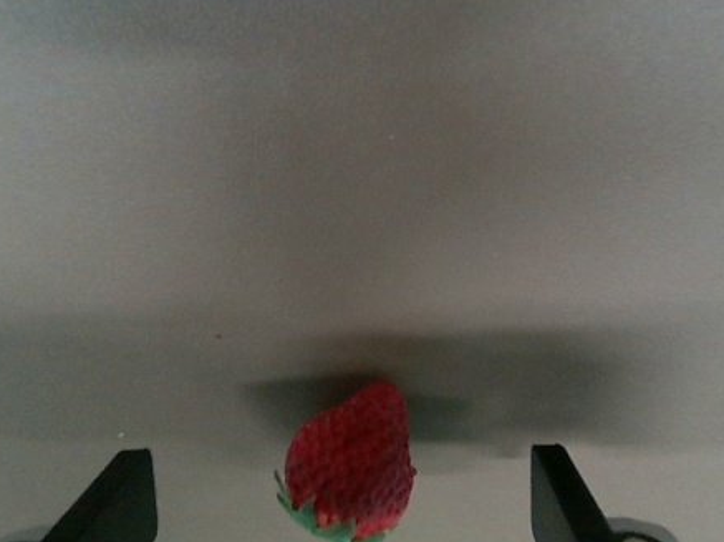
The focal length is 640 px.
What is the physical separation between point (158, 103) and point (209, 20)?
0.069ft

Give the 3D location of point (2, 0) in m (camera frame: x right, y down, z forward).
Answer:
(-0.068, -0.051, 0.120)

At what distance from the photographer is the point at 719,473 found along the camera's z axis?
6.75 inches

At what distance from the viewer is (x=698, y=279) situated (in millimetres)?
138

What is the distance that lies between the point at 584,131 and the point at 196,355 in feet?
0.35

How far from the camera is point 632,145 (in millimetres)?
122

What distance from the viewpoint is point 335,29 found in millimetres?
116

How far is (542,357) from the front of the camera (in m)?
0.16

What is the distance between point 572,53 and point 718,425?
4.18 inches

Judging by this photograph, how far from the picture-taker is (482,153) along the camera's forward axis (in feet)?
0.42

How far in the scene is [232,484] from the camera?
0.20 m

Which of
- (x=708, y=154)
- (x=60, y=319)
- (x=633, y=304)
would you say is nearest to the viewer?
(x=708, y=154)

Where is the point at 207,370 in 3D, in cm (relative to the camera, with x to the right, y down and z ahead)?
(-4.0, 2.6, 17.0)

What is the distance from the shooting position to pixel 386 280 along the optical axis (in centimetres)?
14.8

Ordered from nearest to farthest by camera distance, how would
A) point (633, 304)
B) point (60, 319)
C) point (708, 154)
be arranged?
point (708, 154), point (633, 304), point (60, 319)

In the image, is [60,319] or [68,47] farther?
[60,319]

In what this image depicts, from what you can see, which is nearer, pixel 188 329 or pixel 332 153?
pixel 332 153

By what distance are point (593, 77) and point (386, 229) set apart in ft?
0.17

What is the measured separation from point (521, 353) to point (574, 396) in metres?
0.02

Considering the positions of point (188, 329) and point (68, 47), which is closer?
point (68, 47)

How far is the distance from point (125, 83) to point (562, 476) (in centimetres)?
12.0

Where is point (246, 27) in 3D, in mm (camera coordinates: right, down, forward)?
(-22, -45, 118)

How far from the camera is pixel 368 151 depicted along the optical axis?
0.427ft
